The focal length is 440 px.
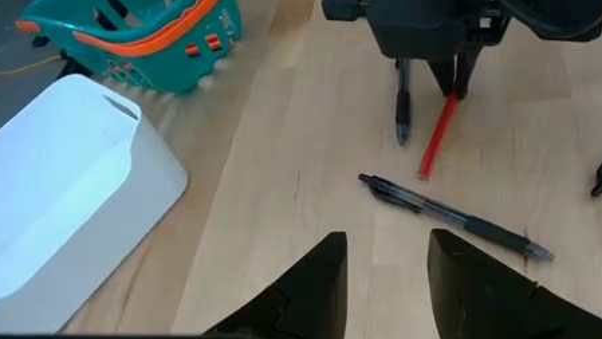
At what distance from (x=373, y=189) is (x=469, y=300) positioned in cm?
24.8

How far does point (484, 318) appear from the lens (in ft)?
0.22

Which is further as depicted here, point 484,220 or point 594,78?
point 594,78

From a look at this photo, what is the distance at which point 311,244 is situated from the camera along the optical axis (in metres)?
0.31

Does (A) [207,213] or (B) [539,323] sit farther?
(A) [207,213]

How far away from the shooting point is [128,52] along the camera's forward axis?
394 mm

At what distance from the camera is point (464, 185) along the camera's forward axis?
29.7cm

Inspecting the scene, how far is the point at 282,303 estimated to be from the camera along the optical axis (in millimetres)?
69

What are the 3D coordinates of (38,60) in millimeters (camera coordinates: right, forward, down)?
(-1595, 2802, -662)

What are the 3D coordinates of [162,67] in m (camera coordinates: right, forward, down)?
(-0.132, 0.434, -0.098)

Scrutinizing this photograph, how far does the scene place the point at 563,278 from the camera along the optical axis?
240 millimetres

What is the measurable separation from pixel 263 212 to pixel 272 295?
0.28 meters

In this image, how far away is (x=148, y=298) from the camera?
338 mm

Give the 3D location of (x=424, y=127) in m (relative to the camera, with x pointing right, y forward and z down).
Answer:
(0.098, 0.339, -0.033)

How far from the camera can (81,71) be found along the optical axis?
551mm

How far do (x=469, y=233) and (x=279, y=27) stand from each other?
1.056 feet

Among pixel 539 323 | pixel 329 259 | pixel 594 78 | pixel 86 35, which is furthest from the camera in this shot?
pixel 86 35

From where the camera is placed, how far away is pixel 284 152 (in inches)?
14.83

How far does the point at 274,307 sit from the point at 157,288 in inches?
11.79

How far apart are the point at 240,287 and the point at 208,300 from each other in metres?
0.03

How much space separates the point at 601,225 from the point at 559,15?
12.8 centimetres

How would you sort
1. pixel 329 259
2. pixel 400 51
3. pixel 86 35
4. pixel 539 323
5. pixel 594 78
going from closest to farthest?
pixel 539 323
pixel 329 259
pixel 400 51
pixel 594 78
pixel 86 35

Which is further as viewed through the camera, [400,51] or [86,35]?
[86,35]
